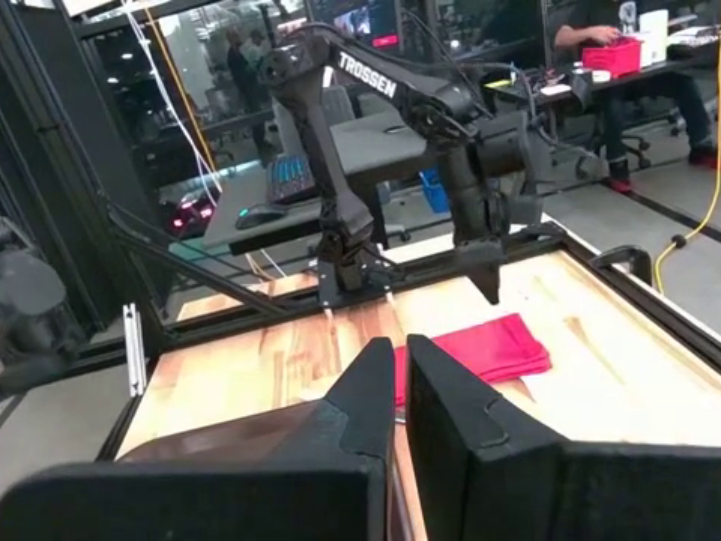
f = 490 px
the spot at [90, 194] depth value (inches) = 27.9
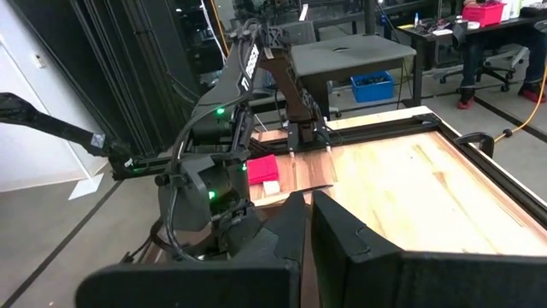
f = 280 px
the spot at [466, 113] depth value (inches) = 97.6
